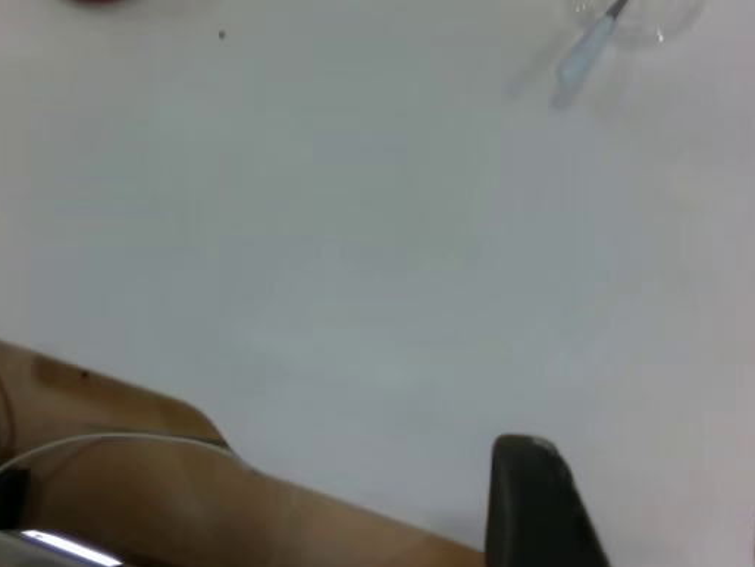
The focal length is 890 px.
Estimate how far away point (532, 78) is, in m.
0.562
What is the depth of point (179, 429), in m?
1.340
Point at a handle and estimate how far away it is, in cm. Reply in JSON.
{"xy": [575, 66], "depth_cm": 55.9}
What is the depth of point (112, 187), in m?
0.570
